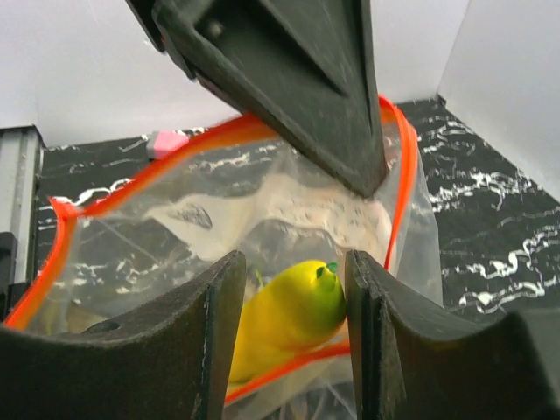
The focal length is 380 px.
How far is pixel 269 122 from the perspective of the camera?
12.3 centimetres

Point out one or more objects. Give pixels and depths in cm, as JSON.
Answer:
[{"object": "yellow banana", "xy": [290, 315], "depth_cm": 13.5}]

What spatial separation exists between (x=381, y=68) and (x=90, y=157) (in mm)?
520

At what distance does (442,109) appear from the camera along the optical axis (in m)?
0.731

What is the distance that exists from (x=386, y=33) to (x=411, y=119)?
159 millimetres

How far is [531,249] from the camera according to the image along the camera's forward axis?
0.477 meters

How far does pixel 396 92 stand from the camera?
761 millimetres

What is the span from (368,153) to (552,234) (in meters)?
0.519

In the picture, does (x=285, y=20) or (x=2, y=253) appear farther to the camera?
(x=2, y=253)

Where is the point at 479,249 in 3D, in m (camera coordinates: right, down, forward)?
(0.261, 0.052, 0.473)

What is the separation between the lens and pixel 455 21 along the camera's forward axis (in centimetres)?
68.9

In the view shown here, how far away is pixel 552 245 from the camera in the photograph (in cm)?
48.7

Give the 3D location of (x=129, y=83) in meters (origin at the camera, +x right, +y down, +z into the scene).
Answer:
(-0.218, -0.184, 0.575)

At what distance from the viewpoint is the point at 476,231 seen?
49.5 cm

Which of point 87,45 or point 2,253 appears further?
point 87,45

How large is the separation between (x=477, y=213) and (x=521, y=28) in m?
0.332

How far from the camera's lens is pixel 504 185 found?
0.575 meters

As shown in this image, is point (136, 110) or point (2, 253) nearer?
point (2, 253)
